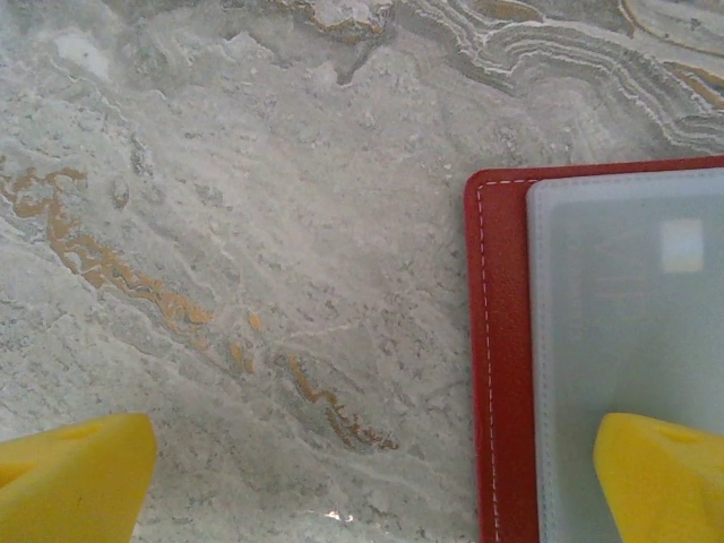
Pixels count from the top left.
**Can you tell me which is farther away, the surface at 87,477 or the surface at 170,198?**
The surface at 170,198.

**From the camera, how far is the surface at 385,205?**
107 mm.

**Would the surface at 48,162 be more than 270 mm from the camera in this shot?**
No.

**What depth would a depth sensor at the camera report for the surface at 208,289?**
110 mm.

